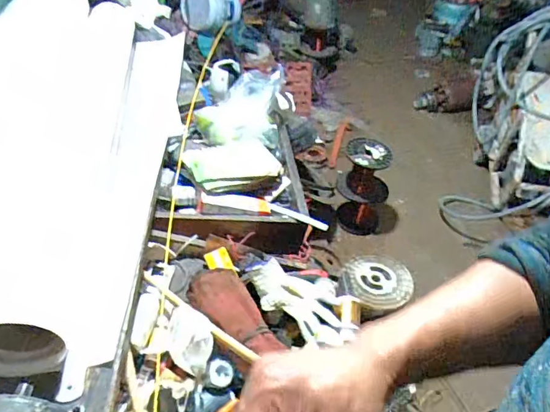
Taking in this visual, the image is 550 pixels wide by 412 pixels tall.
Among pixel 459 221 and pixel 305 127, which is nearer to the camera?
pixel 305 127

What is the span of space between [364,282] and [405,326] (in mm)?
1075

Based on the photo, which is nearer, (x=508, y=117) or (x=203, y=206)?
(x=203, y=206)

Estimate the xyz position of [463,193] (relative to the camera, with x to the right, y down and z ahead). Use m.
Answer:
(1.039, -0.066, 2.396)

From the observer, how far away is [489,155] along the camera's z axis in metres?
2.407

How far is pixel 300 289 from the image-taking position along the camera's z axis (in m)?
0.860

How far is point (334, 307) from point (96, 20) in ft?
3.283

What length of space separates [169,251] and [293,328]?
11.05 inches

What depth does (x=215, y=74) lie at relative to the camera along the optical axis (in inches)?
57.77

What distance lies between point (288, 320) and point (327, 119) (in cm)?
219.0

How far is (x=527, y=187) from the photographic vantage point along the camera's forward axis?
1991mm

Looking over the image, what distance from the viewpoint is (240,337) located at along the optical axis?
0.740 m

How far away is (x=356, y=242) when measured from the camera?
6.943 feet

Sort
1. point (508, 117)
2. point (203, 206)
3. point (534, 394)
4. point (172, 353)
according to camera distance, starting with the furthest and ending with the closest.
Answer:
point (508, 117) > point (203, 206) > point (172, 353) > point (534, 394)

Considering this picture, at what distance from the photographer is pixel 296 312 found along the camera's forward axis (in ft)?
2.731

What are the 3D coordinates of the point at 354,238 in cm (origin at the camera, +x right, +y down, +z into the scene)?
(37.6, 15.3, 210.0)

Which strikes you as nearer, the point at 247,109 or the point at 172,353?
the point at 172,353

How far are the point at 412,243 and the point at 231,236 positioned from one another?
4.943ft

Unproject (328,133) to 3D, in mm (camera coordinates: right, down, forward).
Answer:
(334, -445, 2741)

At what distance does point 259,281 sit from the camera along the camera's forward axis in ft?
2.760

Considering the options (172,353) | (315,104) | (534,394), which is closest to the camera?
(534,394)

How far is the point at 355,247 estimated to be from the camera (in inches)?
84.06

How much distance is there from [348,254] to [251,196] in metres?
1.206
